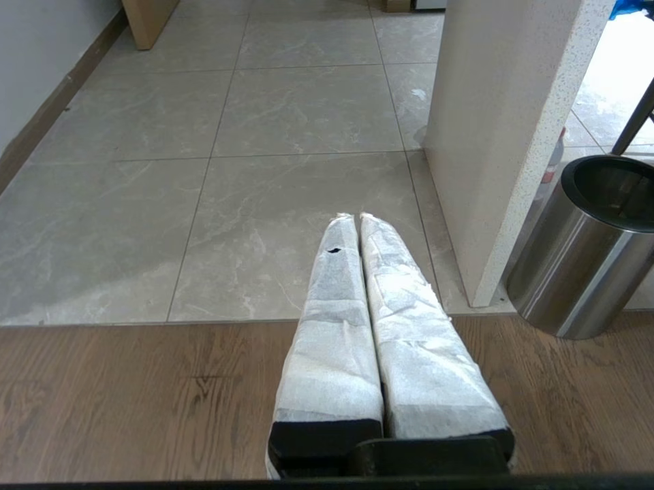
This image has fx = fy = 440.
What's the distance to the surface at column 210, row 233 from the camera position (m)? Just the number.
1.16
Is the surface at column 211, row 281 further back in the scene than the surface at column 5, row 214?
No
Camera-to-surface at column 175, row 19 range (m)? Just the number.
2.23
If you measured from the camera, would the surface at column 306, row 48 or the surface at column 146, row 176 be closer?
surface at column 146, row 176
